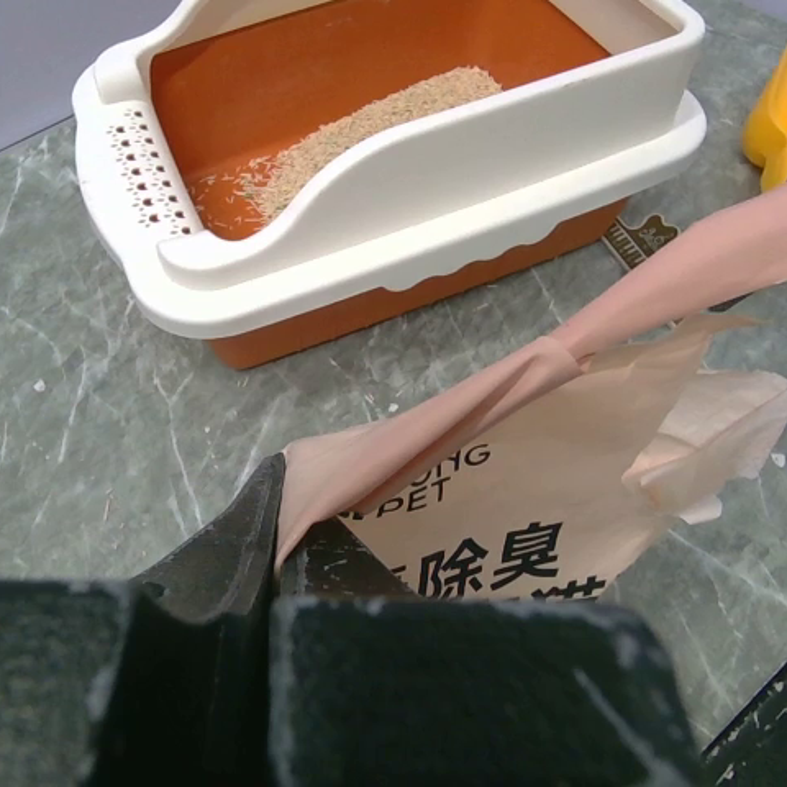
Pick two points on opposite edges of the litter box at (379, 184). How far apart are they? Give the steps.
Physical size ≈ 36.1 cm
Endpoints: (81, 184), (653, 184)
Apparent size = 653 - 81 = 572 px
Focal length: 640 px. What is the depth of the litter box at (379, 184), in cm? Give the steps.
Distance from the camera = focal length * physical size / apparent size = 640 * 36.1 / 572 = 40.4 cm
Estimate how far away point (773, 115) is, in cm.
48.6
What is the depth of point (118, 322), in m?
0.496
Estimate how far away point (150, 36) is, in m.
0.467
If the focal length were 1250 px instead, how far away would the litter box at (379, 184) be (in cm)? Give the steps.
Distance from the camera = focal length * physical size / apparent size = 1250 * 36.1 / 572 = 78.9 cm
